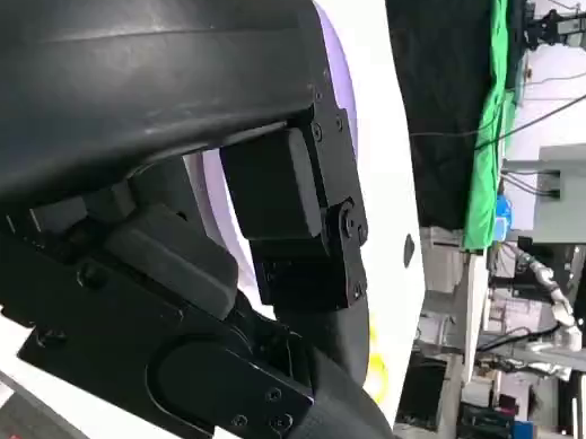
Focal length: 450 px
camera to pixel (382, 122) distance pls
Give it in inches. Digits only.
21.6
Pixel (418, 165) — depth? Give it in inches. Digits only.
39.1
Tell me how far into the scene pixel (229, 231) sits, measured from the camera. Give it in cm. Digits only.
23.8
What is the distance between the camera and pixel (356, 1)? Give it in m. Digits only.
0.434
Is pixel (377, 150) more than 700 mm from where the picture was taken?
no
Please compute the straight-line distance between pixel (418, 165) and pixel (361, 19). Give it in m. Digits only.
0.587
